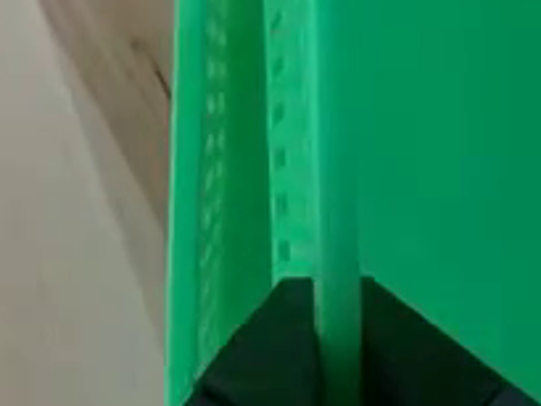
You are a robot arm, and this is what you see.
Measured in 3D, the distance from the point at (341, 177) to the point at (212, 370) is 27 mm.
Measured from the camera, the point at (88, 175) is 197 mm away.
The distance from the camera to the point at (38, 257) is 198 mm.
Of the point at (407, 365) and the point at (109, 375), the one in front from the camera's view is the point at (407, 365).
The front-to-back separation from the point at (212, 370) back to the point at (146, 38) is 116 mm.
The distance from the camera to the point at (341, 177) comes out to 94 mm.
